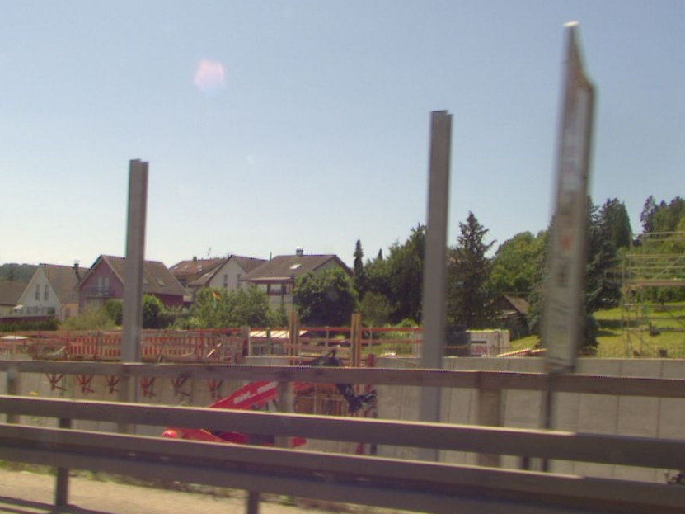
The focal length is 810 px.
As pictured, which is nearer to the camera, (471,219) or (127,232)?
(127,232)

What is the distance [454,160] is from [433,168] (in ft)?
1.21

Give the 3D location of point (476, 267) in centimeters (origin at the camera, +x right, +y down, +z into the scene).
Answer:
(938, 83, 5879)

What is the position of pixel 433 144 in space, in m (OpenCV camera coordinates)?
(1.11, -1.33, 10.43)

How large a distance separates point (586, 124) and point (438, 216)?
438 centimetres

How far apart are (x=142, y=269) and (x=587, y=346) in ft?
27.6

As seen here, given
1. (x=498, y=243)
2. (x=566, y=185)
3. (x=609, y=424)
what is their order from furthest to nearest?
(x=498, y=243)
(x=609, y=424)
(x=566, y=185)

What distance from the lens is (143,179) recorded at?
41.7 feet

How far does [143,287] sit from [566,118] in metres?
8.94

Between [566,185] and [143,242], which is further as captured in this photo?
[143,242]

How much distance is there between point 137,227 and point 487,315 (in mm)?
47942

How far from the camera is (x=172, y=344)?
35290 millimetres

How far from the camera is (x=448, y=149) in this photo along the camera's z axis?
10.4 metres

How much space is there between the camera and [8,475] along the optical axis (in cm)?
814

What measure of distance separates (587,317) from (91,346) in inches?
1465

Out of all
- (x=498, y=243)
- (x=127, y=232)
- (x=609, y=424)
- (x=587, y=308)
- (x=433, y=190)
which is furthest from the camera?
(x=498, y=243)

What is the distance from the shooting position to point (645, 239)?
128 feet

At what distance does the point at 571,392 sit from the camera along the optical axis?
671cm

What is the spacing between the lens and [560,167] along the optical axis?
4.79 metres

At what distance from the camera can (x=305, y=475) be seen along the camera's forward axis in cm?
2148

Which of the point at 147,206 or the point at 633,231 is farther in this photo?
the point at 633,231

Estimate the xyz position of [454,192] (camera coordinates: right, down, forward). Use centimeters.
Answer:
(139, -77, 1055)

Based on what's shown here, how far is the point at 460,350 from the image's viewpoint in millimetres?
32356
